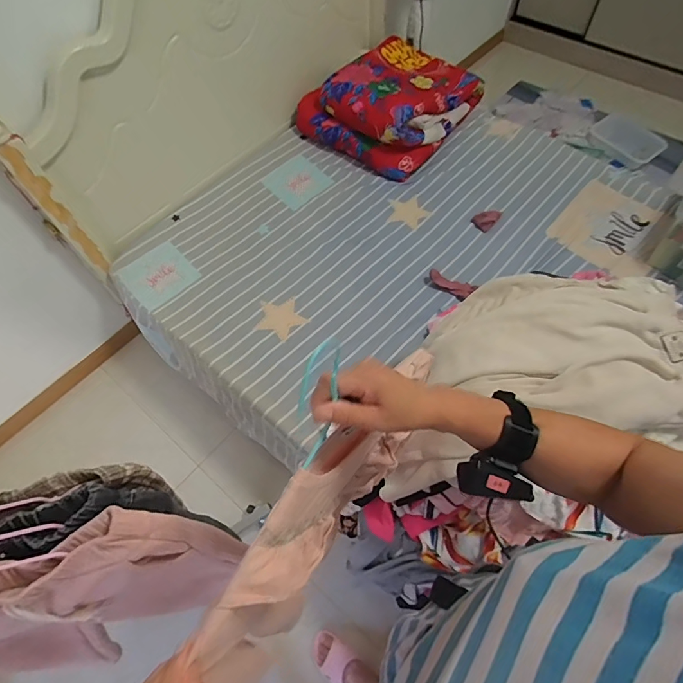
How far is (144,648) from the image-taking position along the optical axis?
4.309 ft

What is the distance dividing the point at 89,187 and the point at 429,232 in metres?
1.075

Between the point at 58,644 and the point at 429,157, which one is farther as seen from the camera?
the point at 429,157

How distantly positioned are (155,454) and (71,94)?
1.174 m

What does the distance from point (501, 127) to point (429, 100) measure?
37.2 centimetres

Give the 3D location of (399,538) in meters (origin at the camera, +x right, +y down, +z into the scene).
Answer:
(0.119, 0.402, 0.873)

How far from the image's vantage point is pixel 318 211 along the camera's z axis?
1526 millimetres

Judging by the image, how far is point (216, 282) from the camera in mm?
1417

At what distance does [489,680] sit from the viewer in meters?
0.284

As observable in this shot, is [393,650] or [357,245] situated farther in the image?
[357,245]

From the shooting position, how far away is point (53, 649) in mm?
740

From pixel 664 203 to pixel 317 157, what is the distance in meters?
1.230

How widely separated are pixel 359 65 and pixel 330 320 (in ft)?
3.428

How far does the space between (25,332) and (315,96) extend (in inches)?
51.97

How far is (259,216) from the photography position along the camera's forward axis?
1.542 metres

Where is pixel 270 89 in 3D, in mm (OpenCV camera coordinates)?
(-255, -906, 1535)

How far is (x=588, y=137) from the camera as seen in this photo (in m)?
2.119

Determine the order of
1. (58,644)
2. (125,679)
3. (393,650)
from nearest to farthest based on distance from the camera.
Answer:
(393,650), (58,644), (125,679)

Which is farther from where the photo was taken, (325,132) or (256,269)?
(325,132)

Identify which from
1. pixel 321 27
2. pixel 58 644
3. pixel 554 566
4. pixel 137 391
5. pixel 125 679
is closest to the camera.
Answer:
pixel 554 566

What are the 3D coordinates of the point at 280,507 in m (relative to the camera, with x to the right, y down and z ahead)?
(-0.054, 0.146, 0.378)

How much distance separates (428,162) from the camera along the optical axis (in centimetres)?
157.8

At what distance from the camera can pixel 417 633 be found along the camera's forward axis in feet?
1.585
